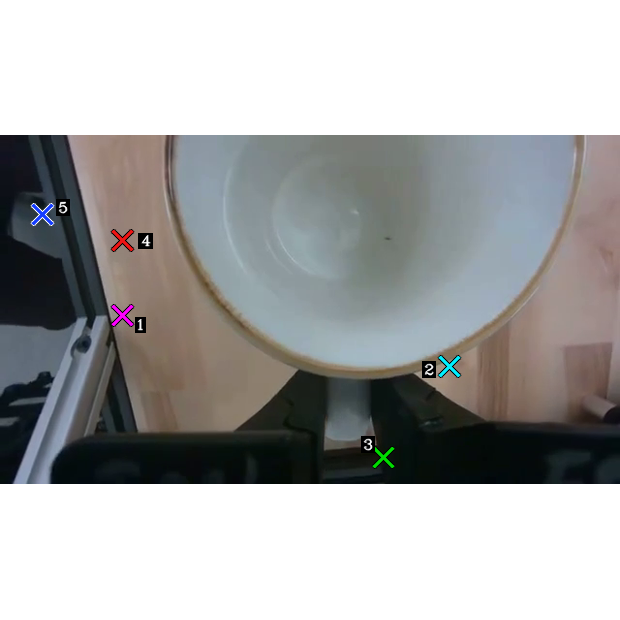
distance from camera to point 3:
9 cm
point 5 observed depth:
19 cm
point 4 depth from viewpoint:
19 cm
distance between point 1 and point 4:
5 cm
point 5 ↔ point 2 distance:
27 cm
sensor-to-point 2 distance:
21 cm
